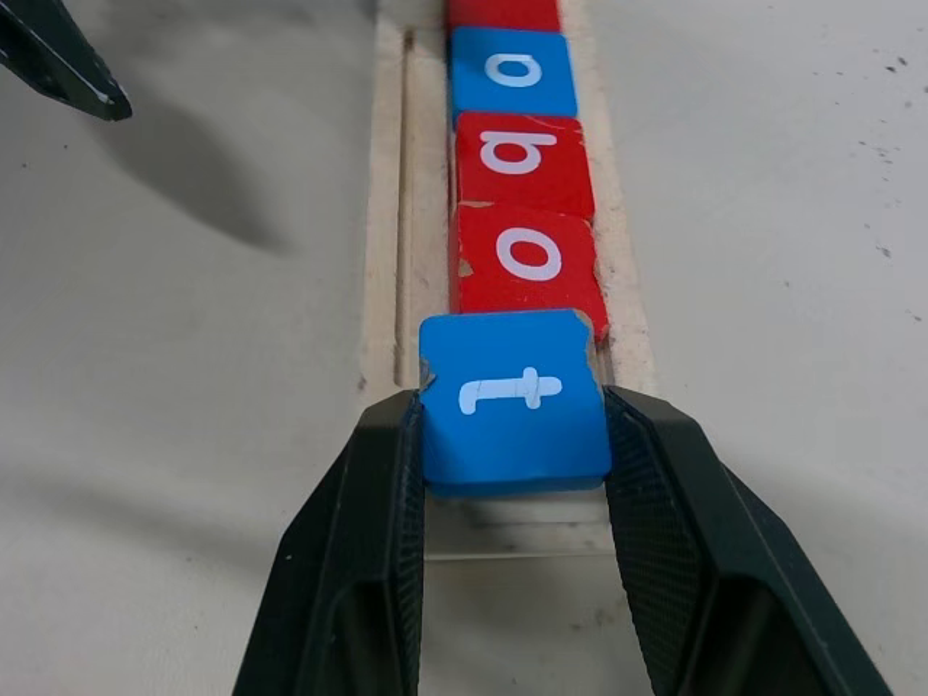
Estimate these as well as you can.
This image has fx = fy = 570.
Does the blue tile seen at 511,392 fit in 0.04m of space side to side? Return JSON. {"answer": true}
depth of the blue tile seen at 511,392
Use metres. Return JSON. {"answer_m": 0.092}
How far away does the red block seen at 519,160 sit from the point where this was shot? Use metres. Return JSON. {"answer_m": 0.125}
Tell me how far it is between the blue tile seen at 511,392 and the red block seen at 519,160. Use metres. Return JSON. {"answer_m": 0.059}
